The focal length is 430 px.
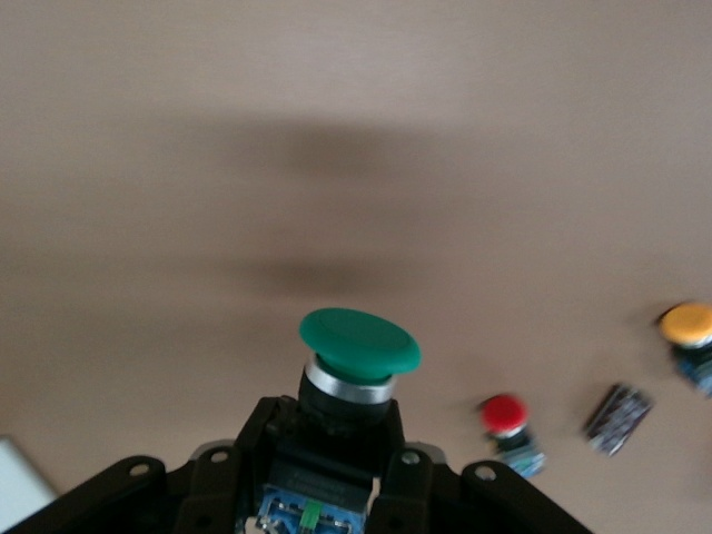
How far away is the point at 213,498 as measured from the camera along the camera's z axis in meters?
0.095

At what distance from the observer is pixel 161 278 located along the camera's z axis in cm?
34.5

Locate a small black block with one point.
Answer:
(617,417)

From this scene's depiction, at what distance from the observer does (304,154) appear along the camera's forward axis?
313mm

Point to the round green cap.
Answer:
[359,339]

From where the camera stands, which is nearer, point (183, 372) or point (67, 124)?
point (67, 124)

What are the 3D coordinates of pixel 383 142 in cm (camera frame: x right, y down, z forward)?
(1.8, -9.1, 31.2)

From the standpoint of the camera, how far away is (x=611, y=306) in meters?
0.367

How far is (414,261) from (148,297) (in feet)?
0.718

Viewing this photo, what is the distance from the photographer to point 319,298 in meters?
0.356

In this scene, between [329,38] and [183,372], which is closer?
[329,38]

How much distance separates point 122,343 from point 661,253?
1.500ft

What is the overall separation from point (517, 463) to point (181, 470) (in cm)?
35.6

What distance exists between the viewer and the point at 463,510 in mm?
104

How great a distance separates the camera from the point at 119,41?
0.283m

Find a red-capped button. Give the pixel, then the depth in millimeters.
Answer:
(506,414), 380 millimeters

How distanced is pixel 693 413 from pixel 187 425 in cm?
48.4

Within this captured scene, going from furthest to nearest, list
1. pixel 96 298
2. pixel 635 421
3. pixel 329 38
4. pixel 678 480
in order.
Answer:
1. pixel 678 480
2. pixel 635 421
3. pixel 96 298
4. pixel 329 38

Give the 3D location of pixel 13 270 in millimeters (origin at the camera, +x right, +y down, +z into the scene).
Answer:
(-275, 2, 339)

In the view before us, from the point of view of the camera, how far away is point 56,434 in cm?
40.0
